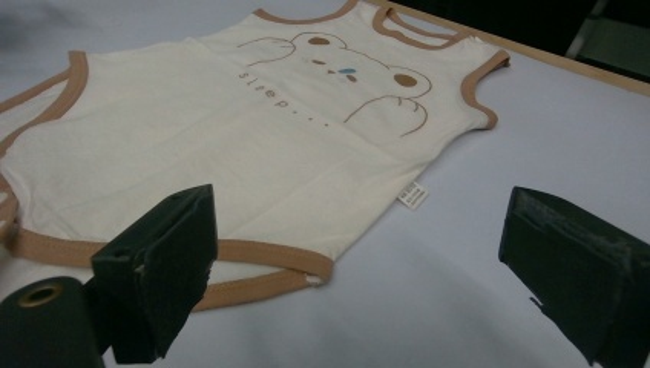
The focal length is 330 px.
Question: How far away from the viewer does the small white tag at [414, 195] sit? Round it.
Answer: 8 inches

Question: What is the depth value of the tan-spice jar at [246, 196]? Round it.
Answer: I can't find the tan-spice jar in this picture.

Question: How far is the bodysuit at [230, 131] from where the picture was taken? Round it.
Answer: 9 inches

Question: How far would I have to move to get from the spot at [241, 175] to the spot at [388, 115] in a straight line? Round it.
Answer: 5 inches

